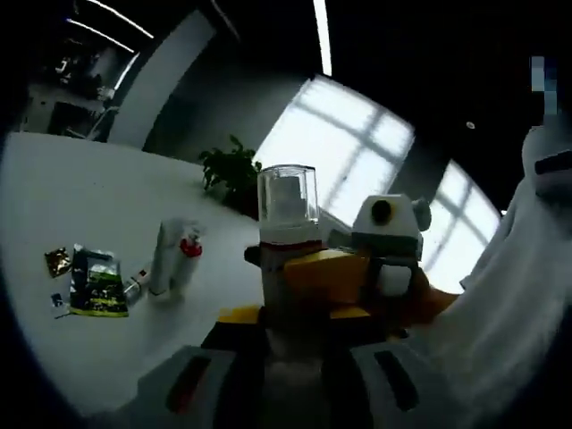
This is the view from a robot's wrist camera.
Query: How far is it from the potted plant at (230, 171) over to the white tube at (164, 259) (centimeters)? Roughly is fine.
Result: 80 cm
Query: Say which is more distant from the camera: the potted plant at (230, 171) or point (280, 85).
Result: point (280, 85)
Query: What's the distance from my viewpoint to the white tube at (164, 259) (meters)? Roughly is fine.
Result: 0.24 m
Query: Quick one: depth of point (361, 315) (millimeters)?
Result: 78 mm
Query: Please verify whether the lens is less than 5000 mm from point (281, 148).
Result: yes
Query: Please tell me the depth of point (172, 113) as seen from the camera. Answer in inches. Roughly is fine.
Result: 103 in
